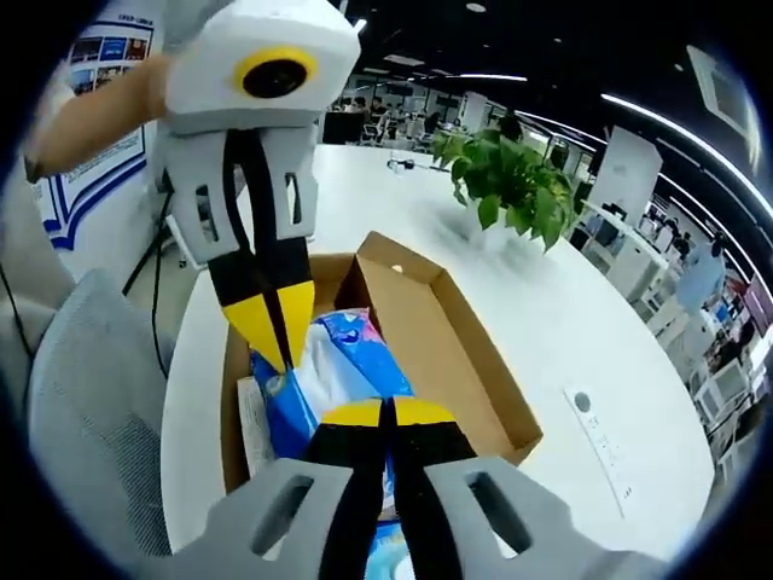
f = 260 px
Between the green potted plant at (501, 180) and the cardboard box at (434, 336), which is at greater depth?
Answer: green potted plant
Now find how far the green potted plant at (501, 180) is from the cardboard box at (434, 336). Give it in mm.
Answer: 370
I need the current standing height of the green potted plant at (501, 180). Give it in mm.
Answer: 264
